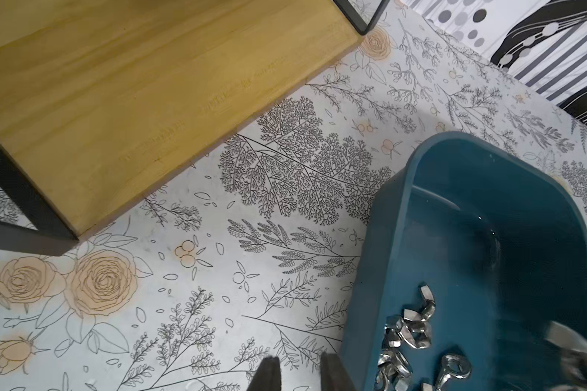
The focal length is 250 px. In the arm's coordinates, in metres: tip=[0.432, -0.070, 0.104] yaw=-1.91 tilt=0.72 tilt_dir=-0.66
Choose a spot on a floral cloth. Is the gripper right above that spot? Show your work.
Floral cloth: at (109, 345)
Spot straight below the gripper: (261, 325)
Error right in the picture ~ -0.094 m
Error up in the picture ~ -0.007 m
Picture right, in the arm's axes = (cos(yaw), sin(yaw)) = (cos(-1.91), sin(-1.91)) = (-0.333, -0.943)
Picture up, in the arm's axes = (-sin(yaw), cos(yaw)) = (0.943, -0.333)
Move = error right * picture right + error up * picture up = -0.094 * (-0.333, -0.943) + (-0.007) * (0.943, -0.333) = (0.025, 0.091) m
Goal = tip + move = (0.432, -0.070) + (0.025, 0.091) = (0.457, 0.021) m
Distance to move = sqrt(0.025**2 + 0.091**2) = 0.094 m
Lined up (within 0.02 m)? 0.094 >= 0.02, so no
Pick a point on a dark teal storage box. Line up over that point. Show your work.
Dark teal storage box: at (477, 228)
Spot straight below the gripper: (261, 325)
Error right in the picture ~ 0.204 m
Error up in the picture ~ 0.074 m
Picture right, in the arm's axes = (cos(yaw), sin(yaw)) = (cos(-1.91), sin(-1.91)) = (-0.333, -0.943)
Picture up, in the arm's axes = (-sin(yaw), cos(yaw)) = (0.943, -0.333)
Move = error right * picture right + error up * picture up = 0.204 * (-0.333, -0.943) + 0.074 * (0.943, -0.333) = (0.002, -0.217) m
Goal = tip + move = (0.432, -0.070) + (0.002, -0.217) = (0.434, -0.287) m
Distance to move = sqrt(0.002**2 + (-0.217)**2) = 0.217 m
Lined up already (within 0.02 m)? 0.217 >= 0.02, so no
